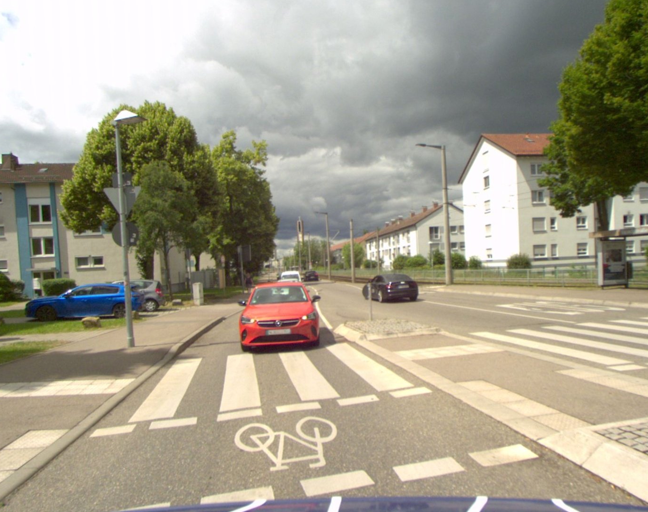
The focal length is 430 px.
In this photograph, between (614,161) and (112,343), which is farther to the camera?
(614,161)

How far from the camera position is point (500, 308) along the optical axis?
15.4 m

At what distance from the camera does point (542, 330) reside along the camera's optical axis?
10.4m

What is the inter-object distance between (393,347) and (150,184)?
20872 millimetres

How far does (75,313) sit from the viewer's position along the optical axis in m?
17.3

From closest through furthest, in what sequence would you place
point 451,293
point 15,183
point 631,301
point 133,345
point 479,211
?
point 133,345 → point 631,301 → point 451,293 → point 15,183 → point 479,211

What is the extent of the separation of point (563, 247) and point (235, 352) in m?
42.0

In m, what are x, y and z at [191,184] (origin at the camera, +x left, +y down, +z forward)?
(7.86, -4.19, 26.37)

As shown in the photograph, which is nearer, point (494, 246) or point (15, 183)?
point (15, 183)

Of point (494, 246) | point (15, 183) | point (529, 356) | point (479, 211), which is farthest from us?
point (479, 211)

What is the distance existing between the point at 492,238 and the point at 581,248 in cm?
879

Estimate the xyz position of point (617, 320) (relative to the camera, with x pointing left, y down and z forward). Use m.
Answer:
(-8.03, 1.77, 11.38)

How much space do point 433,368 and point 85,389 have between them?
5549 mm

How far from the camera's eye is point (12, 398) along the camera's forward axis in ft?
20.7

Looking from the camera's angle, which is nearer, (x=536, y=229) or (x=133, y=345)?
(x=133, y=345)

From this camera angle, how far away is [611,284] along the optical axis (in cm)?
1787

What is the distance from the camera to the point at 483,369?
6.52m

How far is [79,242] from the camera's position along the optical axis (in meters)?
34.9

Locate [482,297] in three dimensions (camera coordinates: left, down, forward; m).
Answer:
(-7.63, 2.01, 20.22)

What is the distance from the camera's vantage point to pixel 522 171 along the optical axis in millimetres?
42234

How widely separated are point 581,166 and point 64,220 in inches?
1187

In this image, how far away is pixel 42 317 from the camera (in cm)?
1682

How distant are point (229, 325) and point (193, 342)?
418 cm
